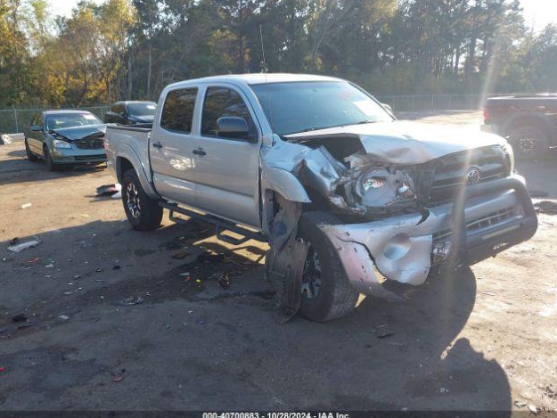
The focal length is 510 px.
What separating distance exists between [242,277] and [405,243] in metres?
2.20

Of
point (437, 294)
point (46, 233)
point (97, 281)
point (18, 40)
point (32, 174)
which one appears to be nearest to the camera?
point (437, 294)

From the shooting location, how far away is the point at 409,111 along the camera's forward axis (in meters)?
46.5

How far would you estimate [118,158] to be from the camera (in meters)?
7.77

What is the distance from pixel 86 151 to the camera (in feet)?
44.2

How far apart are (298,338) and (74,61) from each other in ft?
119

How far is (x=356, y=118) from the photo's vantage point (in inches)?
209

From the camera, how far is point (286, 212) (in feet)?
14.1

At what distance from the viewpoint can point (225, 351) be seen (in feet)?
12.7

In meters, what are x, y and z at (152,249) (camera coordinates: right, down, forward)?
(-1.63, 0.53, 6.65)

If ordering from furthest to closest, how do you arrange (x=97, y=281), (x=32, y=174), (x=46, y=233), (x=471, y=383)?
(x=32, y=174) > (x=46, y=233) > (x=97, y=281) > (x=471, y=383)

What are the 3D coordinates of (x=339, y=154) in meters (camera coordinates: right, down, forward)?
(0.51, -0.45, 4.22)

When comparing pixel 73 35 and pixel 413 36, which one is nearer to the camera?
pixel 73 35

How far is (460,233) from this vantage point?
3838 millimetres

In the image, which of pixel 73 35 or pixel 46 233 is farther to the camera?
pixel 73 35

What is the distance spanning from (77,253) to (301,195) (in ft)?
12.9

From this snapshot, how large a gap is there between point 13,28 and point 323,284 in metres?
36.8

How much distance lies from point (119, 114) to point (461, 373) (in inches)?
602

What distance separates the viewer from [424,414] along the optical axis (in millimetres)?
3034

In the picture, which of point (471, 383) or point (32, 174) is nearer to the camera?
point (471, 383)

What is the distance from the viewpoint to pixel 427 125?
483 centimetres

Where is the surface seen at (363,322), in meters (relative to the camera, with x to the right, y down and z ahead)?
(0.71, 0.94, 4.27)

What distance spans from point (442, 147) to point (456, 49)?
63.7 metres
